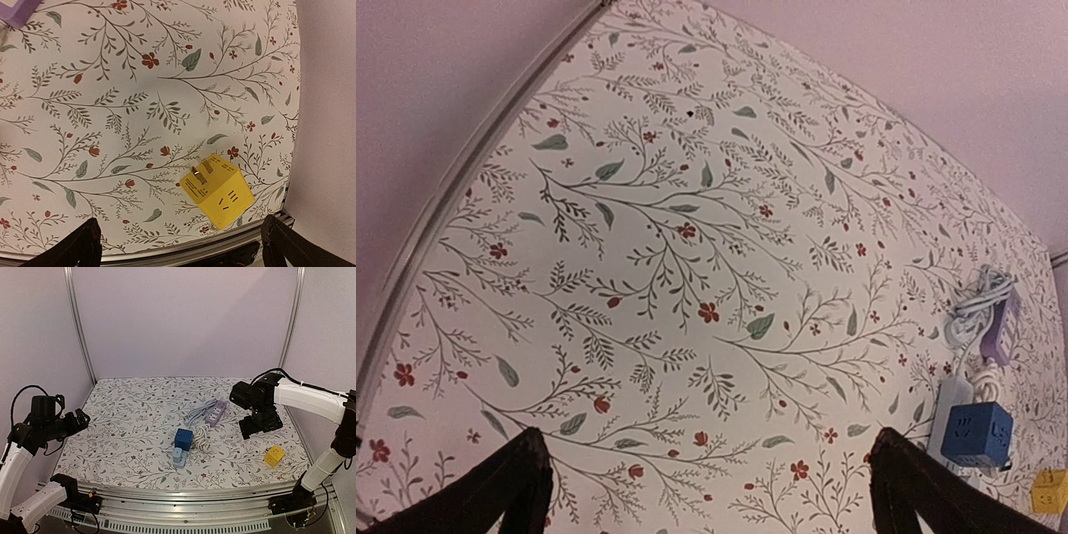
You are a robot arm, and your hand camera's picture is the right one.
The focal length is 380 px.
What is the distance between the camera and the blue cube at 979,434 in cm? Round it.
The depth is 29 centimeters.
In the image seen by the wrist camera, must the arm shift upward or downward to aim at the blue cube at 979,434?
Looks like down.
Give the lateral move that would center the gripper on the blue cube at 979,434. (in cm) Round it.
My estimate is 27 centimeters to the right.
